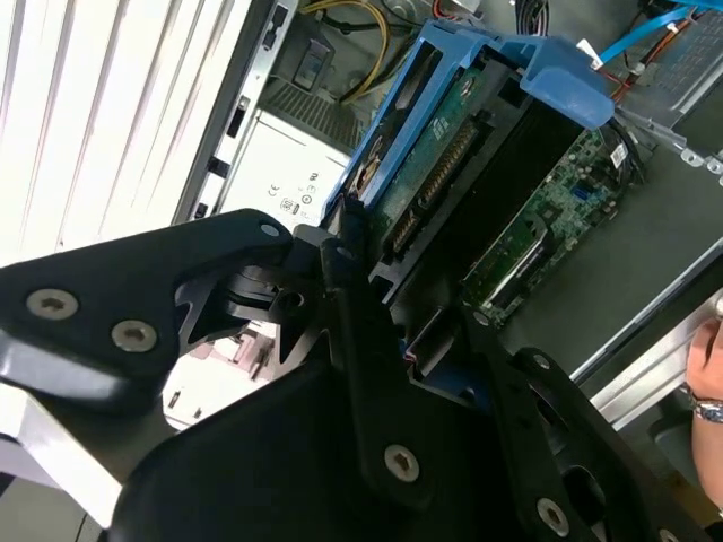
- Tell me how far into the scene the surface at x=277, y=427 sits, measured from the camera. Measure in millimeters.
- I'd say 68 millimeters.
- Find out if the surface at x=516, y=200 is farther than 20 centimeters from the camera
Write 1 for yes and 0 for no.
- 0
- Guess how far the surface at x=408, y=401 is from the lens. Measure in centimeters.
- The depth is 7.5 centimeters.
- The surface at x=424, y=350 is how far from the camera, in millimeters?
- 129 millimeters from the camera.
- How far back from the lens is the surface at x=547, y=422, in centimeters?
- Estimated at 10.4 centimeters.
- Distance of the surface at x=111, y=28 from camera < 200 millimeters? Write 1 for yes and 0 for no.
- 0
